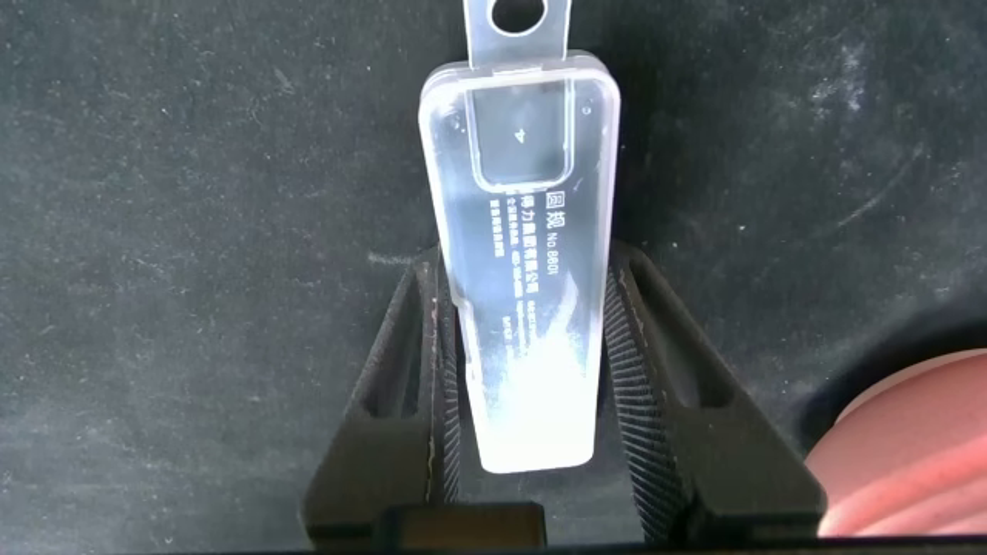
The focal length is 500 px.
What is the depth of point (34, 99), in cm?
9.2
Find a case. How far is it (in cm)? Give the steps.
Location: (522, 278)
Opposite edges: (438, 237), (609, 237)
Apparent size = 609 - 438 = 171 px
Actual size: about 3.5 cm
Distance from the camera = focal length * actual size / apparent size = 500 * 3.5 / 171 = 10.2 cm
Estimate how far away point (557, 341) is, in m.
0.119
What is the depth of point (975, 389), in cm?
12.6
